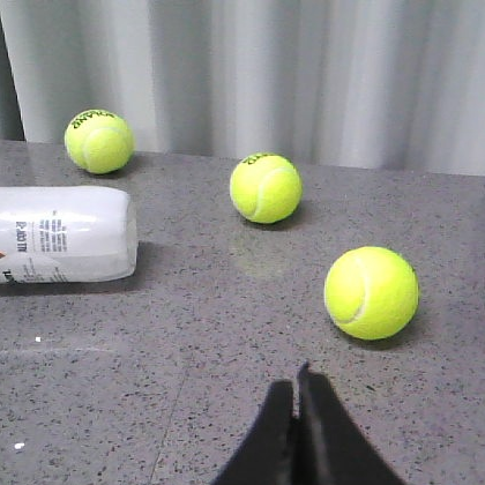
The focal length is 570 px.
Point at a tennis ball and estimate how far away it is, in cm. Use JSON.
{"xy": [371, 285], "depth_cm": 37.7}
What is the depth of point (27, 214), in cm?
41.0
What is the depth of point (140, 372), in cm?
37.4
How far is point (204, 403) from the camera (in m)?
0.355
